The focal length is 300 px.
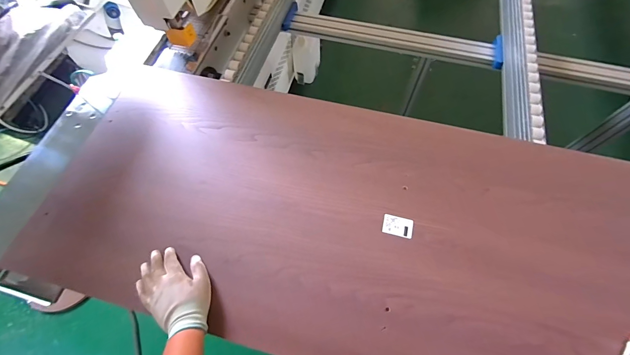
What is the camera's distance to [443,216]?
0.625m

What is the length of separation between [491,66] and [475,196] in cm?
62.4

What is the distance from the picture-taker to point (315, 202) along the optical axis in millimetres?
647

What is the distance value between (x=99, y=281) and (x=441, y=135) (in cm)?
79.3

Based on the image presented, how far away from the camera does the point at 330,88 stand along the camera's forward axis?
178.5 centimetres

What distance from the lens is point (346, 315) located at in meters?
0.549

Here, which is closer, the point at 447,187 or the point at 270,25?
the point at 447,187

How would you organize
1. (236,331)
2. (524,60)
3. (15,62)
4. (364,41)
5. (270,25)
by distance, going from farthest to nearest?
1. (364,41)
2. (270,25)
3. (524,60)
4. (15,62)
5. (236,331)

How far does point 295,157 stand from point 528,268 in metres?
0.533

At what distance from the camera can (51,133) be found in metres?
0.743

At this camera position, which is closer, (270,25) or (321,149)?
(321,149)

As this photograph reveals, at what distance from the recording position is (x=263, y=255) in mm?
592

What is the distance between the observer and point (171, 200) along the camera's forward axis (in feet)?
2.131

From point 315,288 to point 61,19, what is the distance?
82.4cm

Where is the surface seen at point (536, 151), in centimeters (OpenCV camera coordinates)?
(51.1, -5.9, 68.4)

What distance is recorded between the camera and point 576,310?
21.82 inches

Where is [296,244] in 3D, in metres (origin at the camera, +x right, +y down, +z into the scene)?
(-0.037, 0.136, 0.604)

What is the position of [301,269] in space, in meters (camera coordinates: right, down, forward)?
(-0.026, 0.179, 0.580)

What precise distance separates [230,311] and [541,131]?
826 millimetres

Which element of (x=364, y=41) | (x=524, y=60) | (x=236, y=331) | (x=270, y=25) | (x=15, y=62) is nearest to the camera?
(x=236, y=331)

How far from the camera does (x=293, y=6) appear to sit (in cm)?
114.6

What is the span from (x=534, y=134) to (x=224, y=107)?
0.787 meters

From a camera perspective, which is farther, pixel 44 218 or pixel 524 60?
pixel 524 60
